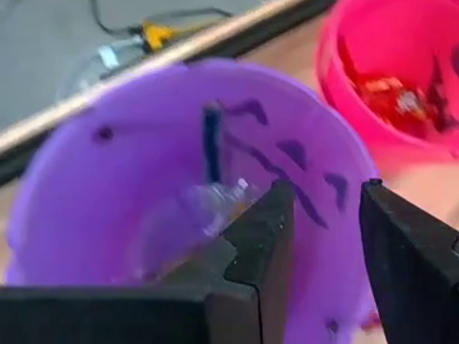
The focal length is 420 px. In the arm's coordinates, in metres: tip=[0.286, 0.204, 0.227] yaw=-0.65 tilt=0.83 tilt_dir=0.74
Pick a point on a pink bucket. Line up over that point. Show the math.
Pink bucket: pixel (422, 36)
Where the gripper would land: (246, 288)
Error right in the picture ≈ 0.137 m
Error up in the picture ≈ 0.200 m
Picture right, in the arm's axes = (cos(yaw), sin(yaw)) = (cos(-0.65), sin(-0.65)) = (0.796, -0.605)
Picture up, in the arm's axes = (-sin(yaw), cos(yaw)) = (0.605, 0.796)
Move = error right * picture right + error up * picture up = 0.137 * (0.796, -0.605) + 0.200 * (0.605, 0.796) = (0.230, 0.076) m
Target = tip + move = (0.286, 0.204) + (0.230, 0.076) = (0.516, 0.280) m
Length of the move = sqrt(0.230^2 + 0.076^2) = 0.242 m
Lined up already (within 0.02 m)? 0.242 >= 0.02, so no
